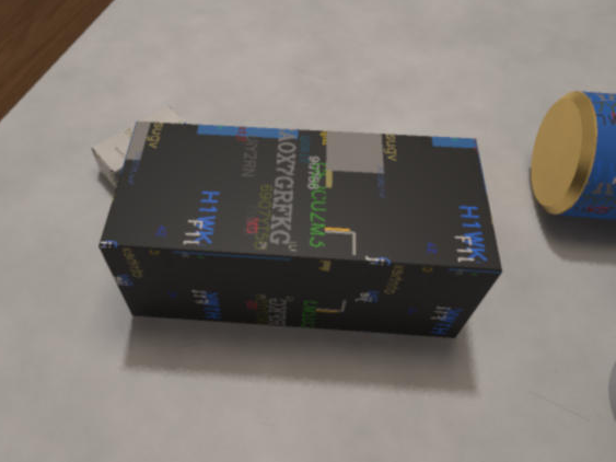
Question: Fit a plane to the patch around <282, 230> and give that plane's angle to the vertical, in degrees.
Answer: 90 degrees

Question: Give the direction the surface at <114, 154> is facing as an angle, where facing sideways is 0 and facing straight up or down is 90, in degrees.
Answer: 90 degrees

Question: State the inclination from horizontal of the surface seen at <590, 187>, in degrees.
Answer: 73 degrees

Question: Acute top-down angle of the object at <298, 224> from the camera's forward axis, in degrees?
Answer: 87 degrees

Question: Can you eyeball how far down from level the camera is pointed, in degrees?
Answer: 55 degrees

